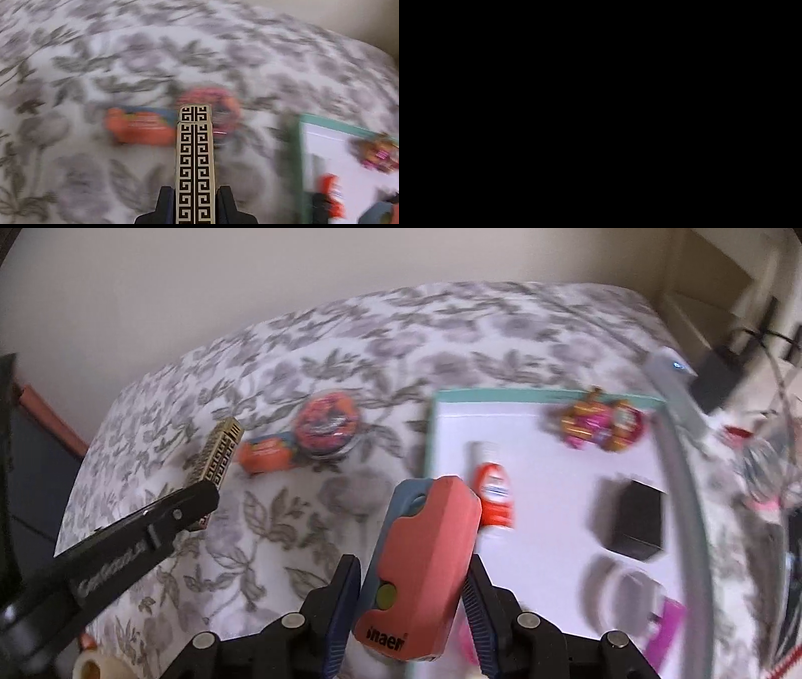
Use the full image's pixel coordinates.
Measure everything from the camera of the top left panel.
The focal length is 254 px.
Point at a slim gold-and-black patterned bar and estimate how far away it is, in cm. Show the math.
Position in the image: (196, 171)
Endpoints: (175, 172), (214, 172)
Apparent size = 214 - 175 = 39 px
True size ≈ 1.9 cm
Distance from the camera = focal length * true size / apparent size = 254 * 1.9 / 39 = 12.4 cm
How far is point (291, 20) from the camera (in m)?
0.437
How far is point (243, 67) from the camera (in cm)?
34.1
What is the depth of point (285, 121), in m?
0.306
